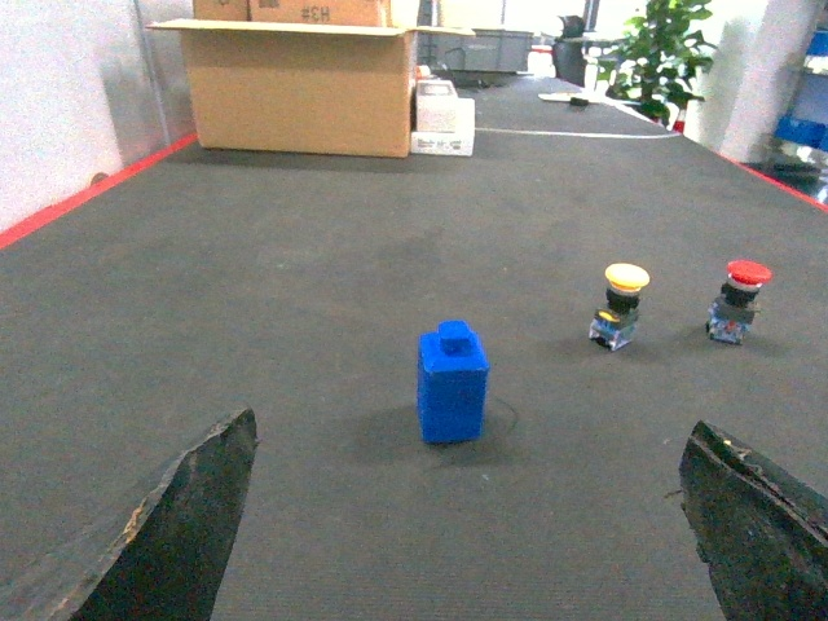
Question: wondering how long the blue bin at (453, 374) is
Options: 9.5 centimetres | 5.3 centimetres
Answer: 9.5 centimetres

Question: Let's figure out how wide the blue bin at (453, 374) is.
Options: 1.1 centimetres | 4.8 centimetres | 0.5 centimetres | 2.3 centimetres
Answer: 4.8 centimetres

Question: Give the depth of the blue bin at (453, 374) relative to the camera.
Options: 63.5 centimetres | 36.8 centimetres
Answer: 36.8 centimetres

